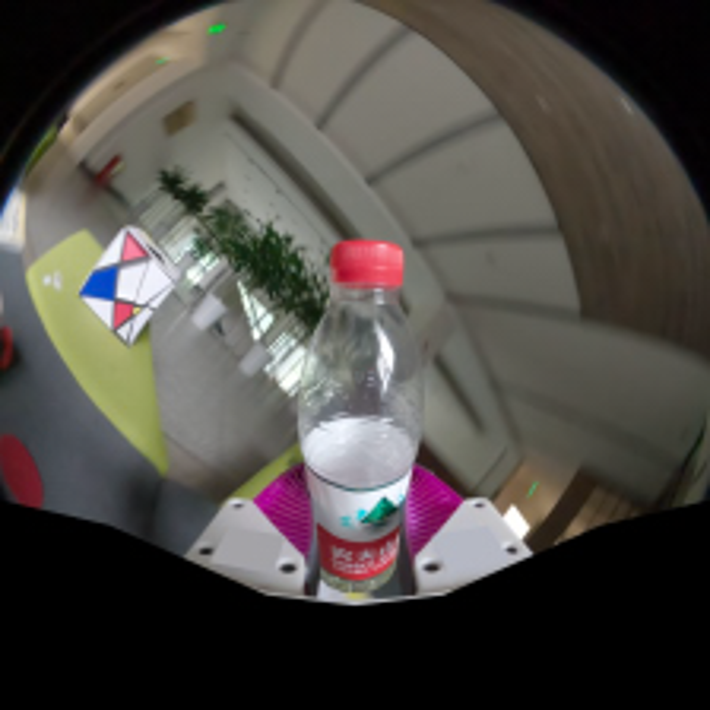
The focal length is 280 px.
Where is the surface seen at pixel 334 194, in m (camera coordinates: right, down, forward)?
(-0.369, -2.807, 4.309)

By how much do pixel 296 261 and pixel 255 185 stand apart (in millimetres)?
4405

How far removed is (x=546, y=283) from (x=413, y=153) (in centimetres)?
210.9

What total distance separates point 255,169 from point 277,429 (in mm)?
6325

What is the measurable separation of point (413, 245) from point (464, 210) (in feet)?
4.572

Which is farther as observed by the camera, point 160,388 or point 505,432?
point 505,432

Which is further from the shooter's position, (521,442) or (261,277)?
(521,442)

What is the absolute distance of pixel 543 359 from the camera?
346.0 centimetres

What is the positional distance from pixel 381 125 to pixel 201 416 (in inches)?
134.83

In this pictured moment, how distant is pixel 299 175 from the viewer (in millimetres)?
4532

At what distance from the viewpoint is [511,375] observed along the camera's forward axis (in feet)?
14.929

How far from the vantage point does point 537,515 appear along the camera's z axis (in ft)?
18.068

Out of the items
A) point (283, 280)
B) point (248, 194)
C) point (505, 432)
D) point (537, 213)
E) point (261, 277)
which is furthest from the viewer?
point (505, 432)

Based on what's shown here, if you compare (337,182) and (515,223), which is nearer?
(515,223)

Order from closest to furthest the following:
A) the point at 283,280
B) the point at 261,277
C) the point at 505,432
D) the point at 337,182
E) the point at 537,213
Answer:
the point at 537,213
the point at 261,277
the point at 283,280
the point at 337,182
the point at 505,432

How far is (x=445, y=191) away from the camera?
269.0 cm

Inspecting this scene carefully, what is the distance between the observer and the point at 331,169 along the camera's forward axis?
3.725 metres

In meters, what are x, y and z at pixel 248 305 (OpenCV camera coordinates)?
(-2.072, -0.941, 5.071)

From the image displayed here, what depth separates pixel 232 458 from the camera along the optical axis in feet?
4.696

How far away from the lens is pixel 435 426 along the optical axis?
7.778m

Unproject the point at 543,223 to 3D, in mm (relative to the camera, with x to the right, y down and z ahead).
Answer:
(1789, -1243, 1945)

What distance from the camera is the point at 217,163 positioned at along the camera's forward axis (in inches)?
201.47

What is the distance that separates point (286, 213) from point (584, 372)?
7062mm
